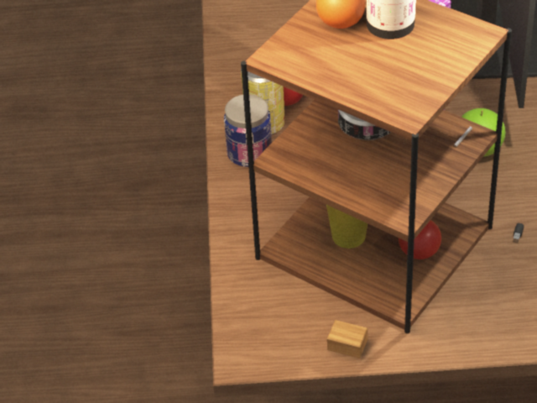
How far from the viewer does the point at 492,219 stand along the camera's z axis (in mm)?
2176

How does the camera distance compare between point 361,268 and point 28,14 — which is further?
point 28,14

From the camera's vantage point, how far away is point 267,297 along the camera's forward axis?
2.11 metres

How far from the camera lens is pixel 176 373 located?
9.243 ft

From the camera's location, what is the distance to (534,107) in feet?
7.80

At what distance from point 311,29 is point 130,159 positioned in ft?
4.49

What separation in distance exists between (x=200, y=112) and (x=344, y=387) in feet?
4.70

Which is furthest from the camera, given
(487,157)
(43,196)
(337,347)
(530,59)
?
(43,196)

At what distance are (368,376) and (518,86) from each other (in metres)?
0.53

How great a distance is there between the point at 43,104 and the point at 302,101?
1144mm

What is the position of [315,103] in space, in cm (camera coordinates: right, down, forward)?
(6.8, -14.3, 211.1)

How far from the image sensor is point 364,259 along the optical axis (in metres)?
2.14

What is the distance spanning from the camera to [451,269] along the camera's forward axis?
6.953ft

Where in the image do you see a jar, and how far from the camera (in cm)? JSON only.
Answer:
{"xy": [238, 128], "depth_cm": 225.0}

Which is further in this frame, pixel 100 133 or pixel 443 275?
pixel 100 133

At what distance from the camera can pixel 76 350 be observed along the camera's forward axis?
2868 mm

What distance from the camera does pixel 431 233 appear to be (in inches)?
82.69

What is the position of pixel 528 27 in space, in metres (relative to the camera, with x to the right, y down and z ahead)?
(0.380, -0.255, 2.107)
